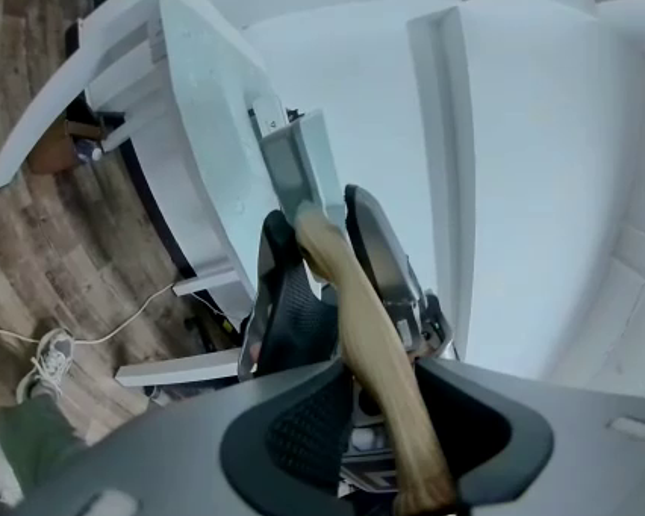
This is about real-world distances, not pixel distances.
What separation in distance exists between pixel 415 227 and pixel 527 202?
1.919 feet

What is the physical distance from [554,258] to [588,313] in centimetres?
143.1

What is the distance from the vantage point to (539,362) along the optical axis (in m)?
1.702

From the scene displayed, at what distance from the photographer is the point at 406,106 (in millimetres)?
756

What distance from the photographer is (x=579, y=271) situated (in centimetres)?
104.3

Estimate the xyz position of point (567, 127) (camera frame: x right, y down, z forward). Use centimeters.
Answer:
(109.3, -62.3, 58.0)

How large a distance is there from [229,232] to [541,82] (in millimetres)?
1211

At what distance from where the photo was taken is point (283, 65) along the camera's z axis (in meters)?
0.695

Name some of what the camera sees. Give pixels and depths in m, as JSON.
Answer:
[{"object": "handle", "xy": [386, 383], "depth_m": 0.090}]

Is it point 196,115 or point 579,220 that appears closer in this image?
point 196,115

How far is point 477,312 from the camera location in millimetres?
1154

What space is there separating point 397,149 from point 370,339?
93.3 cm

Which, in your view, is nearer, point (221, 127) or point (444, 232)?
point (221, 127)

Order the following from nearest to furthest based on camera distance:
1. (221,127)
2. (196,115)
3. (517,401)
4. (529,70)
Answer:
(517,401)
(196,115)
(221,127)
(529,70)

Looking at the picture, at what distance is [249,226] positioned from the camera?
0.374m

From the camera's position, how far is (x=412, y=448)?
0.241 feet

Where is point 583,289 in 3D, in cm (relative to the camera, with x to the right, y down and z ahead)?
(218.0, 31.6, 115.3)

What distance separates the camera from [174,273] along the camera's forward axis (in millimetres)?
1087
